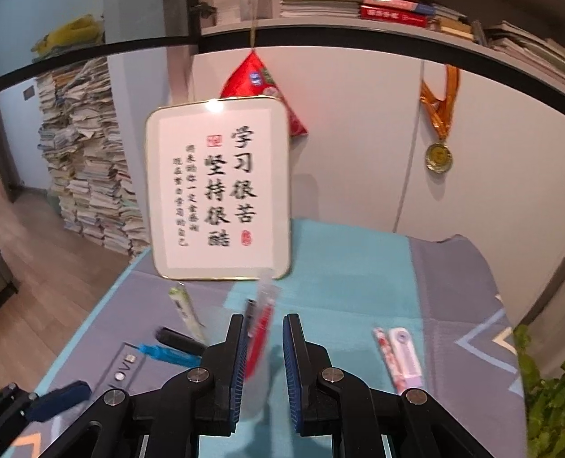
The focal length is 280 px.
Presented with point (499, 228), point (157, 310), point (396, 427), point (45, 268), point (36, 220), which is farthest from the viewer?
point (36, 220)

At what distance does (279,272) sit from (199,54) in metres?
0.544

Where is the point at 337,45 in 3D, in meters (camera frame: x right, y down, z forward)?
(0.116, -0.375, 0.463)

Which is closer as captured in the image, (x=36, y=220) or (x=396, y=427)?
(x=396, y=427)

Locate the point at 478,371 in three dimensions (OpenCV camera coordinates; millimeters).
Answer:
(237, 161, 234)

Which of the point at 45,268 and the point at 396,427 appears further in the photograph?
the point at 45,268

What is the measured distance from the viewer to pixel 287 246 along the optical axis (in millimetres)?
356

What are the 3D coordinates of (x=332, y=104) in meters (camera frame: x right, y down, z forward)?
(0.105, -0.258, 0.525)

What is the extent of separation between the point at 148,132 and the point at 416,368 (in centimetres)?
43.3

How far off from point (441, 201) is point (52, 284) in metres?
1.608

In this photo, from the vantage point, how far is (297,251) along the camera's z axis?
0.417m

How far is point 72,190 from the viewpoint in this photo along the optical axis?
3.638ft

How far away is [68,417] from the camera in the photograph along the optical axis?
174mm

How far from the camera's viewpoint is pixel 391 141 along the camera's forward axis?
525mm

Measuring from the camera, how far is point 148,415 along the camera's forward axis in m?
0.057

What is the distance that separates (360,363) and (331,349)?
0.121 feet

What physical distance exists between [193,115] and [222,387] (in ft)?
1.099

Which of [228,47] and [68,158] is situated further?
[68,158]

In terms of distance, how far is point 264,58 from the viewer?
0.506 m

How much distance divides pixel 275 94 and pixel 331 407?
1.717 feet

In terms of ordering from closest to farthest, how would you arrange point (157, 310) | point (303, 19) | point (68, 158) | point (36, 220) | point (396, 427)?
point (396, 427) → point (157, 310) → point (303, 19) → point (68, 158) → point (36, 220)

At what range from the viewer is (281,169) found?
339 mm

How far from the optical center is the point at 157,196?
0.341 m
